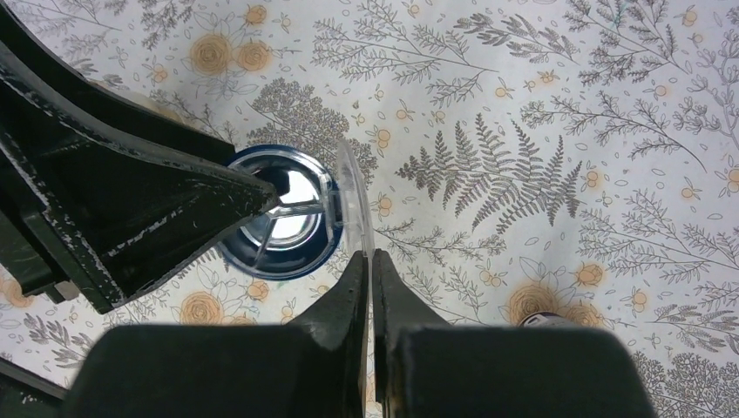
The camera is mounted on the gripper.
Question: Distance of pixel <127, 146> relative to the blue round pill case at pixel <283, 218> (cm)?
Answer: Straight line: 8.5 cm.

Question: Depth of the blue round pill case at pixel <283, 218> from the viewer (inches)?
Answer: Estimated at 7.9 in.

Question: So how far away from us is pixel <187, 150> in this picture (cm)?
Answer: I'd say 20.6 cm.

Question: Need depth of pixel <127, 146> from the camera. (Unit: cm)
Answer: That's 13.1 cm.

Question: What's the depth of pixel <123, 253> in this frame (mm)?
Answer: Maybe 145 mm.

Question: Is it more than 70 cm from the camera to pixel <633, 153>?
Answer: No

